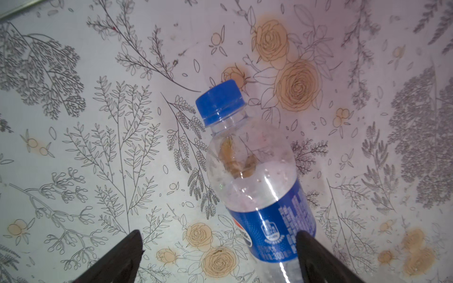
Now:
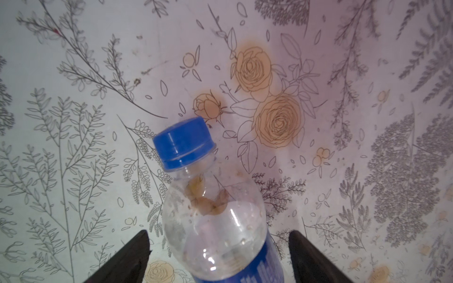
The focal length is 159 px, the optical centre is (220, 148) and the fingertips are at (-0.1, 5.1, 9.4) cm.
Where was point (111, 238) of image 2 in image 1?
[159, 201]
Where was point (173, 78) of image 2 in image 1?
[204, 56]
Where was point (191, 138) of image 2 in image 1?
[227, 95]
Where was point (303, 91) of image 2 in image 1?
[318, 56]
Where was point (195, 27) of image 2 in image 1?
[219, 10]
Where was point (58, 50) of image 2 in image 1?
[115, 43]
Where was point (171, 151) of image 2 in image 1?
[210, 108]
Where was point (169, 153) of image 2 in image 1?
[209, 110]
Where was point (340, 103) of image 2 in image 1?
[355, 63]
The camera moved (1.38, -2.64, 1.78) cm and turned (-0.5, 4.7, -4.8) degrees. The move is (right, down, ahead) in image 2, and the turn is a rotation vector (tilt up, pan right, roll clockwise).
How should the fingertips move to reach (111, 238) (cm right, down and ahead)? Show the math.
Match in image 1: (159, 201)
Lens distortion: small
Without the rotation = (159, 201) rotated by (0.5, -4.7, 4.8) degrees = (139, 195)
Disparity in y = 195 - 238 = -43 px
Pixels from centre = 195 - 148 = 47 px
Depth = (focal length · move down - pixels from centre · move ahead) / disparity = (159 · (-2.64) - 47 · 1.78) / (-43) = (-419.76 - 83.66) / (-43) = -503.42 / (-43) = 11.7 cm
Right of the camera ≈ -8.0 cm
Down from the camera ≈ 6.2 cm
From the fingertips = (right, down, depth) - fingertips = (-8.0, 6.2, 11.7) - (-0.1, 5.1, 9.4) = (-7.9, 1.1, 2.3) cm
Between the fingers? no
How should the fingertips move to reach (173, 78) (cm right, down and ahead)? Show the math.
Match in image 1: (204, 56)
Lens distortion: small
Without the rotation = (204, 56) rotated by (0.5, -4.7, 4.8) degrees = (199, 52)
Disparity in x = 199 - 173 = 26 px
Pixels from centre = 199 - 220 = -21 px
Depth = (focal length · move right - pixels from centre · move ahead) / disparity = (159 · 1.38 - (-21) · 1.78) / 26 = (219.42 - (-37.38)) / 26 = 256.8 / 26 = 9.9 cm
Right of the camera ≈ -2.9 cm
Down from the camera ≈ -4.1 cm
From the fingertips = (right, down, depth) - fingertips = (-2.9, -4.1, 9.9) - (-0.1, 5.1, 9.4) = (-2.8, -9.2, 0.5) cm
Between the fingers? no
